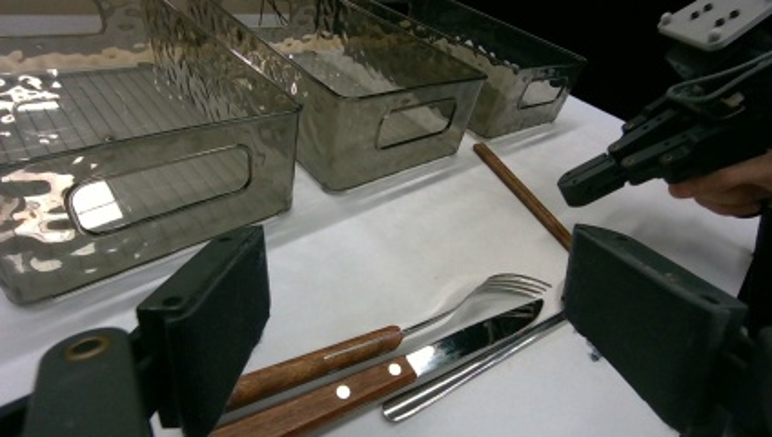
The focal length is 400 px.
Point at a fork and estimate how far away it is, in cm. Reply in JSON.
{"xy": [284, 376], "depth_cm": 17.1}
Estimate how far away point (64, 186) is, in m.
0.161
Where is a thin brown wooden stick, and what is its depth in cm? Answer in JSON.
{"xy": [516, 186], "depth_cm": 34.6}
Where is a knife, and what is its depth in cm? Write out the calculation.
Position in the image: (312, 410)
Edges: (376, 365), (387, 394)
Span in pixels = sqrt((387 - 376)^2 + (394 - 365)^2) = 31 px
True span: about 1.4 cm
Depth = focal length * true span / span in pixels = 400 * 1.4 / 31 = 18.1 cm
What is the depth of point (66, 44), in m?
0.338
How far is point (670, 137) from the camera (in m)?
0.273
